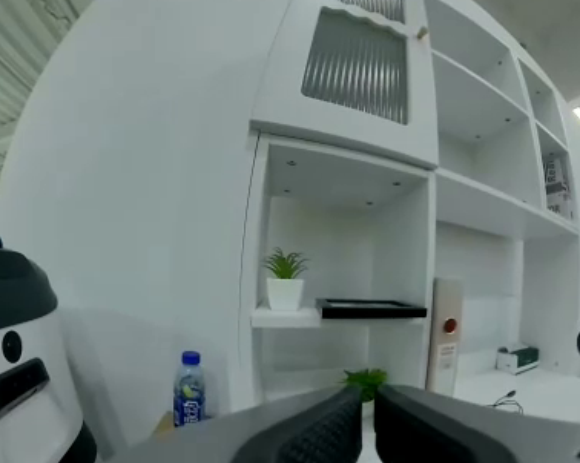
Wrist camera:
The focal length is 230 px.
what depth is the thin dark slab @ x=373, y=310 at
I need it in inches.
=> roughly 10.8 inches
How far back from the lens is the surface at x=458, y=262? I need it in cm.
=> roughly 61.1 centimeters
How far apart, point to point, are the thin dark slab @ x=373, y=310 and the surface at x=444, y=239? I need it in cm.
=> roughly 51.7 centimeters
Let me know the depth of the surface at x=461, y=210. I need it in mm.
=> roughly 484 millimeters
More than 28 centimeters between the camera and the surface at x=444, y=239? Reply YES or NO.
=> YES
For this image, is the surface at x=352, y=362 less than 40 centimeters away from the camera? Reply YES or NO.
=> NO
